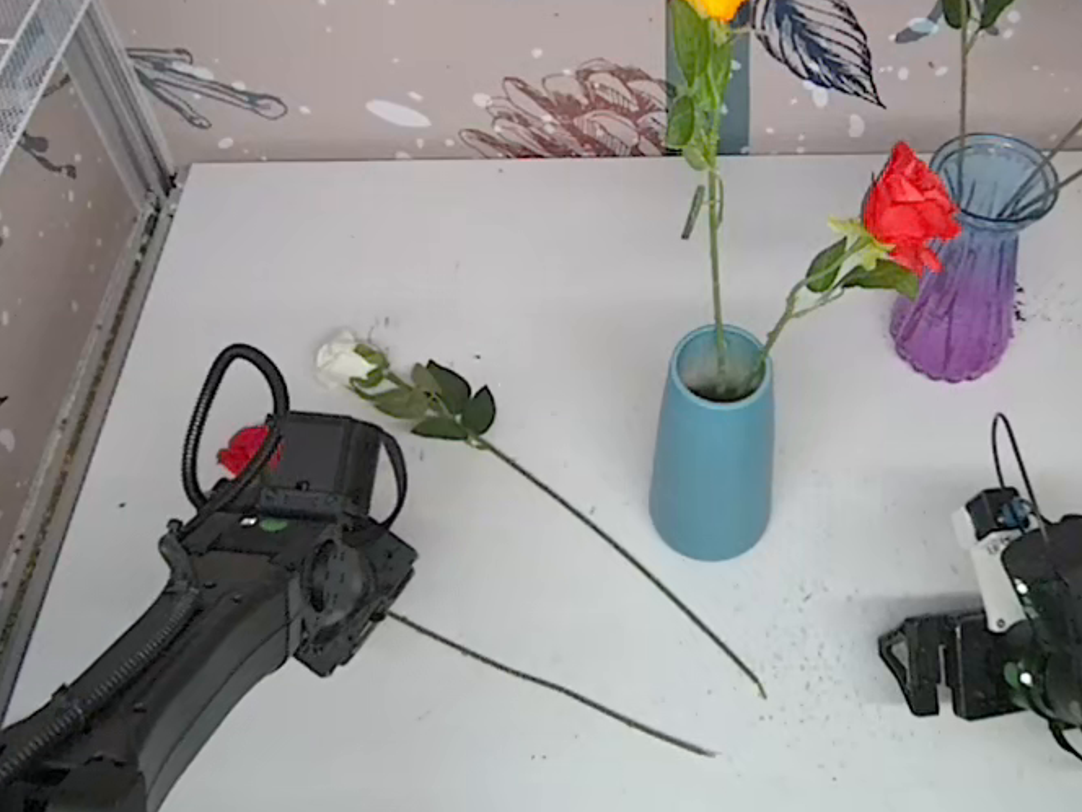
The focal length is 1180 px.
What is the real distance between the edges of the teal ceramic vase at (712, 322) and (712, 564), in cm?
23.1
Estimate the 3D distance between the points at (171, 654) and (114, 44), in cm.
81.3
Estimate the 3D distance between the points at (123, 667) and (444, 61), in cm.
78.2
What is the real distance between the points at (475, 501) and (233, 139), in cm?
53.1
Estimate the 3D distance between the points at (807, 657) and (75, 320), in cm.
77.1
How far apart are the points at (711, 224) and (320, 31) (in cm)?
56.3
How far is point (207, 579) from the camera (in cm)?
59.9
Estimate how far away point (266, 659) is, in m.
0.604
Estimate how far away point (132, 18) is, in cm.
114.8
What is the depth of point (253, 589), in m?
0.597
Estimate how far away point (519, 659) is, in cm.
90.1
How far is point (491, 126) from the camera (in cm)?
126.9
